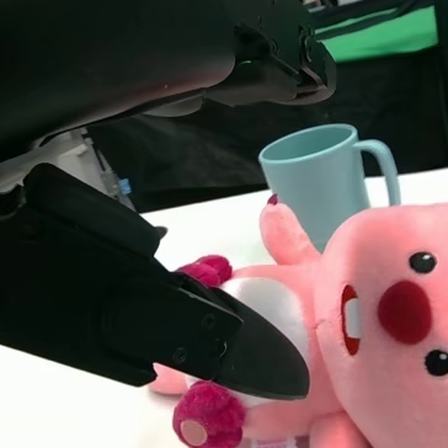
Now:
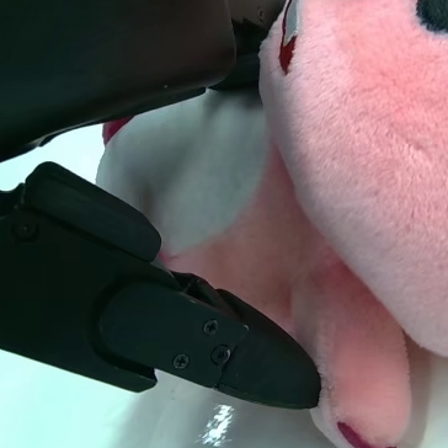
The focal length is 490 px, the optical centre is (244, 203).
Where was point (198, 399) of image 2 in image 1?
out of view
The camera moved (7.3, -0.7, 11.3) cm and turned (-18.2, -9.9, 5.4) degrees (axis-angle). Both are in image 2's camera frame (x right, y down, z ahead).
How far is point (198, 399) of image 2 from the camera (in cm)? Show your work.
Same point in image 1: out of view, so can't triangulate
Depth by eye ≈ 14.8 cm
